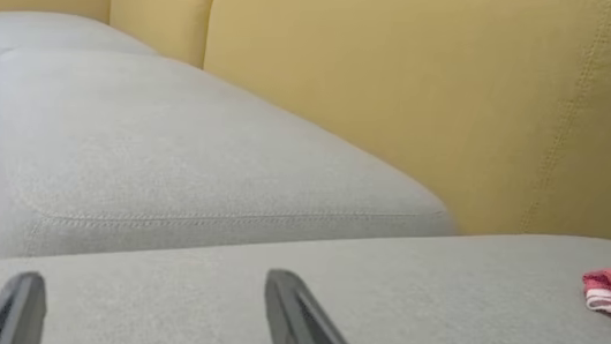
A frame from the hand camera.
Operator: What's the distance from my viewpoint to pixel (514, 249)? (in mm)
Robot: The depth is 534 millimetres.
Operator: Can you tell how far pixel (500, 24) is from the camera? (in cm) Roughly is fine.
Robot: That's 79 centimetres.
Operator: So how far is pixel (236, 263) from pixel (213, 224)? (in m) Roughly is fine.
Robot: It's about 0.19 metres.
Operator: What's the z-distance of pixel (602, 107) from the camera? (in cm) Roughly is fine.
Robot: Pixel (602, 107) sits about 73 centimetres away.
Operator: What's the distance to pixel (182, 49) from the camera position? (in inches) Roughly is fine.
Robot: Roughly 66 inches from the viewpoint.
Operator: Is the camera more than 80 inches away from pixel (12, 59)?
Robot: no
